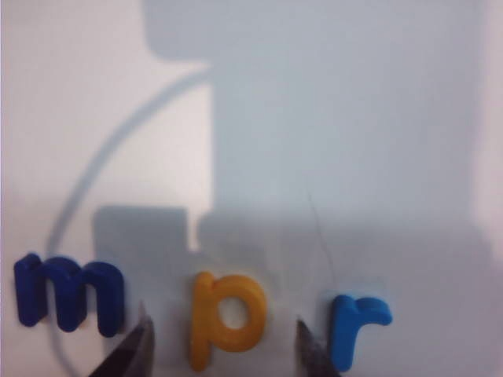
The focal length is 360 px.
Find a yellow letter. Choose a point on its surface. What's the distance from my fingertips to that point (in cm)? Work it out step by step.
Where the fingertips would meet: pixel (222, 326), depth ≈ 9.6 cm
Yellow letter: pixel (208, 330), depth ≈ 11.1 cm
Forward = object depth − fingertip depth = 11.1 − 9.6 = 1.5 cm
Right of the fingertips ≈ -0.6 cm
Down from the fingertips ≈ 0.7 cm
Distance = √(forward² + right² + down²) = √(1.5² + (-0.6)² + 0.7²) = 1.8 cm
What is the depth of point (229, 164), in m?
0.103
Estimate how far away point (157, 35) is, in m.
0.096
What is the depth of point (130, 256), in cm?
11.3
